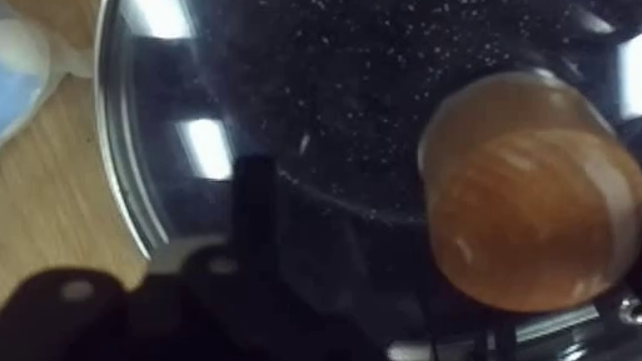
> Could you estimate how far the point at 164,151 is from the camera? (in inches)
7.8
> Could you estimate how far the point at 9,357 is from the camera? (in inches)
4.0
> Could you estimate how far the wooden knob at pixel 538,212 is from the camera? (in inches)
5.6
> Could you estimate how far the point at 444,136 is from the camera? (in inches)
6.2
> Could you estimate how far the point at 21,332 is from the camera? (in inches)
4.2
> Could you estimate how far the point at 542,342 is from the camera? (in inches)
8.4
